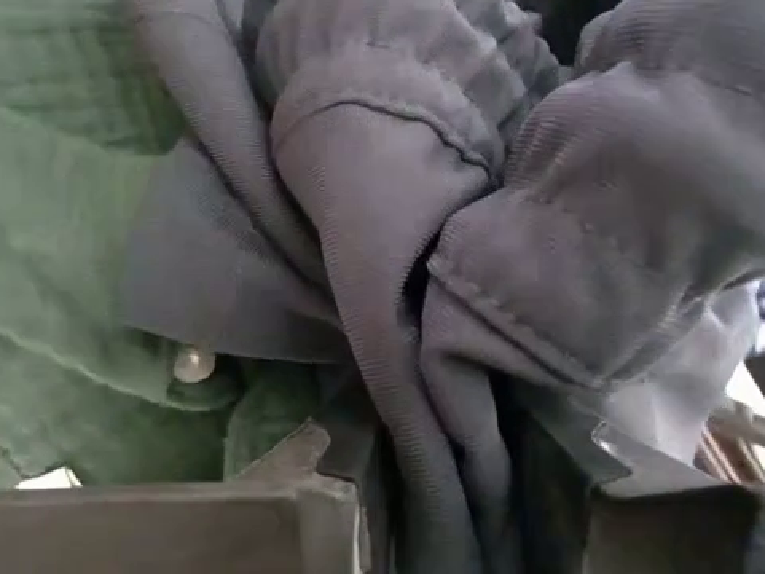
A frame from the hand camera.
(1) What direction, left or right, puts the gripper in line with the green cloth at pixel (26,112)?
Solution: left
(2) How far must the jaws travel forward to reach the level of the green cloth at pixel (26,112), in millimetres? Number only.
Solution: 35
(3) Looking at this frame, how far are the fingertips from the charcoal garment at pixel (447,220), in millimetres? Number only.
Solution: 36
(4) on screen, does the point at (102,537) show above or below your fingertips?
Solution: below
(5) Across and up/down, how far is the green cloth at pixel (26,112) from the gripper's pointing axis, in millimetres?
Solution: left 100, then up 54
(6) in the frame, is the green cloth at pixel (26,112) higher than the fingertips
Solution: yes
